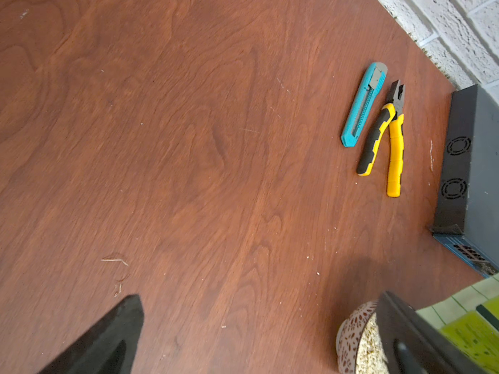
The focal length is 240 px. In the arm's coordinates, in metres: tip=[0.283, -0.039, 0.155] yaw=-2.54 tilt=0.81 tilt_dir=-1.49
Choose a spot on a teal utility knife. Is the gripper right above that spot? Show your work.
Teal utility knife: at (372, 82)
Where the gripper would land: (187, 254)
Error right in the picture ≈ 0.251 m
Error up in the picture ≈ 0.214 m
Picture right, in the arm's axes = (cos(yaw), sin(yaw)) = (cos(-2.54), sin(-2.54)) = (-0.824, -0.566)
Picture up, in the arm's axes = (-sin(yaw), cos(yaw)) = (0.566, -0.824)
Move = error right × picture right + error up × picture up = 0.251 × (-0.824, -0.566) + 0.214 × (0.566, -0.824) = (-0.086, -0.318) m
Target = tip + move = (0.283, -0.039) + (-0.086, -0.318) = (0.197, -0.357) m
Distance to move = √((-0.086)² + (-0.318)²) = 0.329 m
Lined up (within 0.02 m)? 0.329 ≥ 0.02, so no
